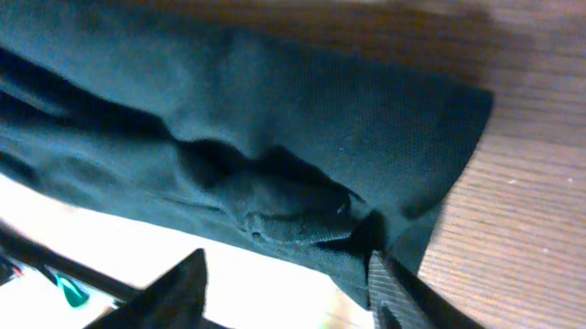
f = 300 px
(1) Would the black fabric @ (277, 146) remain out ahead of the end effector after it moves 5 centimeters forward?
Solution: no
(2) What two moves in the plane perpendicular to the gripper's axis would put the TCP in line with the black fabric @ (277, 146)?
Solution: 0.4 centimeters left, then 3.5 centimeters up
